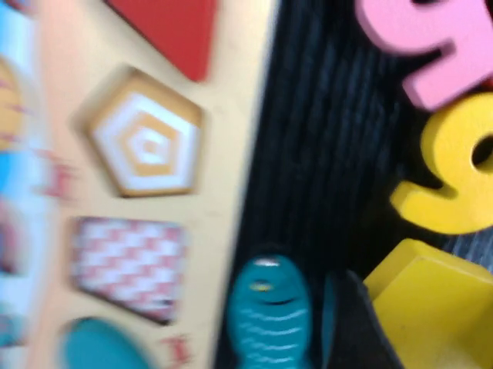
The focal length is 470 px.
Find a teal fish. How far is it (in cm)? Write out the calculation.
Location: (269, 307)
Opposite edges: (228, 312), (311, 312)
Apparent size = 311 − 228 = 83 px
Actual size ≈ 2.3 cm
Distance from the camera = focal length × actual size / apparent size = 470 × 2.3 / 83 = 13.0 cm
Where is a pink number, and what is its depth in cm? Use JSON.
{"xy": [399, 26], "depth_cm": 10.3}
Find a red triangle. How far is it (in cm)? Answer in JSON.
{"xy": [177, 26], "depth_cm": 10.4}
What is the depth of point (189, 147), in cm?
11.6
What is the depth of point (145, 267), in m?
0.125
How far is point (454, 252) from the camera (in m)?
0.125
